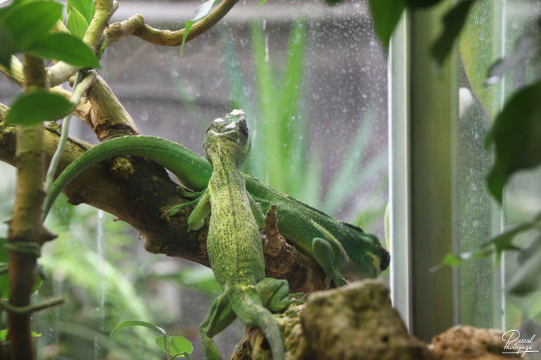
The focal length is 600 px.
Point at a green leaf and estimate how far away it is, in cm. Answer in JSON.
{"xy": [65, 50], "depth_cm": 40.9}
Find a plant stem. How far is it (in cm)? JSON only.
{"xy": [65, 128], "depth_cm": 52.7}
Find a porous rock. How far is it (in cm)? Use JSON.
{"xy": [469, 344], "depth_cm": 45.6}
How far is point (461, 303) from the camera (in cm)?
66.8
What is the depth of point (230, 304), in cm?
59.7
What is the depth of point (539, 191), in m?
0.523
